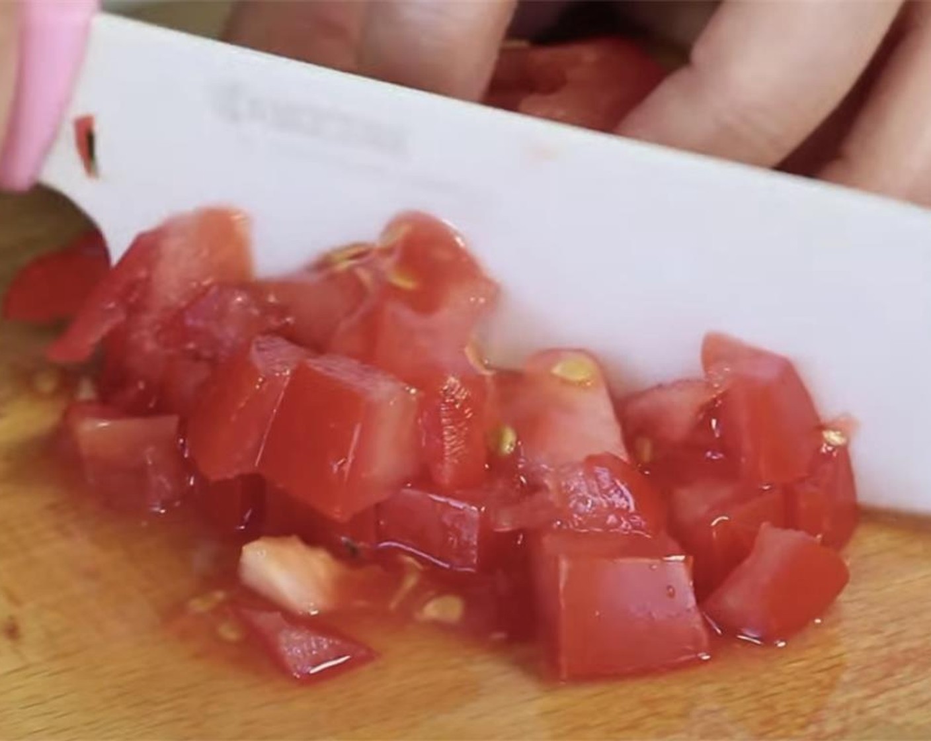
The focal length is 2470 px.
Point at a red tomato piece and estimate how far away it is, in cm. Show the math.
Location: (160, 278)
Opposite edges: (48, 354), (244, 220)
Apparent span = sqrt((244 - 48)^2 + (354 - 220)^2) = 237 px
Real span ≈ 2.9 cm
Depth = focal length * real span / apparent span = 2470 * 2.9 / 237 = 30.2 cm
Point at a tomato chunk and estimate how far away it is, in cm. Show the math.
Location: (574, 81)
Opposite edges: (490, 83), (662, 77)
Apparent span = sqrt((662 - 490)^2 + (83 - 77)^2) = 172 px
Real span ≈ 2.4 cm
Depth = focal length * real span / apparent span = 2470 * 2.4 / 172 = 34.5 cm
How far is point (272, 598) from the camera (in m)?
0.286
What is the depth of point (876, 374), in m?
0.296
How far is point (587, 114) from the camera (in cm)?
33.3
